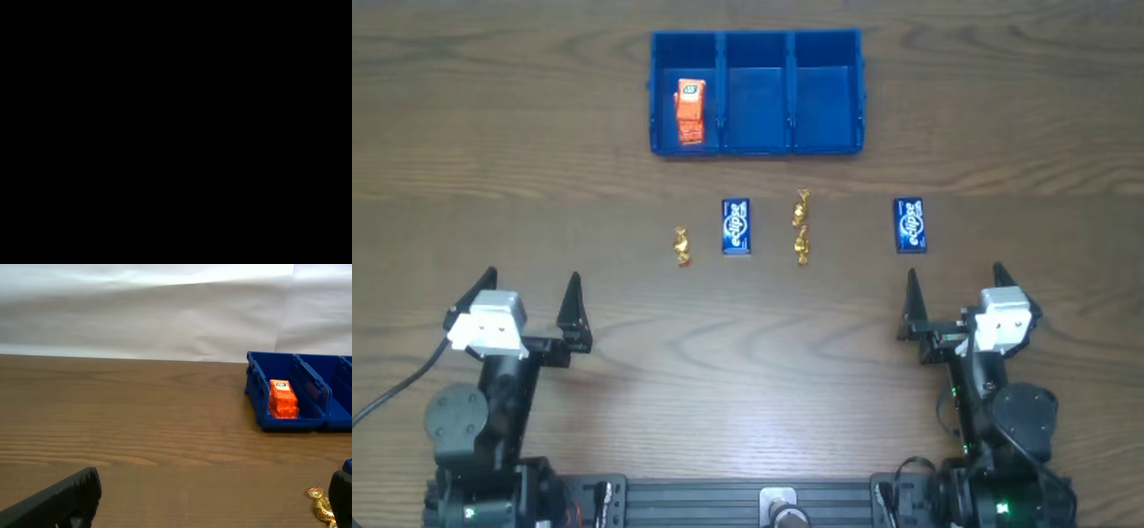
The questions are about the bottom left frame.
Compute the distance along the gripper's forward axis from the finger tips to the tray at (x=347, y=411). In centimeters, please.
34.0 cm
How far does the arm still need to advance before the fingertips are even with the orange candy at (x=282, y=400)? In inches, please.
11.7 in
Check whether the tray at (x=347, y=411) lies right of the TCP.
yes
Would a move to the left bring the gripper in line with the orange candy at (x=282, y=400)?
no
